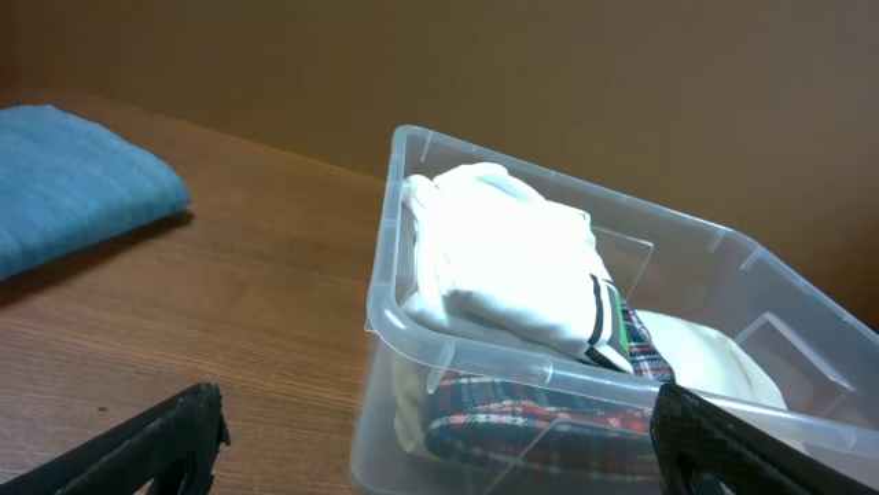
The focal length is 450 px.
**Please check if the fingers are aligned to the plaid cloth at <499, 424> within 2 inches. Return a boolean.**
False

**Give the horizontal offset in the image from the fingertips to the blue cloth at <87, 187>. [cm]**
left by 26.2

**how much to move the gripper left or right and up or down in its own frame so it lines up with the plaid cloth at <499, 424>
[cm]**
right by 2.7, down by 8.9

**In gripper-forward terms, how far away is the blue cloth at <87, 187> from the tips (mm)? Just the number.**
242

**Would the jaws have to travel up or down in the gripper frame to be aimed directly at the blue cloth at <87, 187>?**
down

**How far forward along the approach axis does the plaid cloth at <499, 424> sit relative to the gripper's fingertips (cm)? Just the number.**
7.6

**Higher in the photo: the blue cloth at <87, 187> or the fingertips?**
The blue cloth at <87, 187>

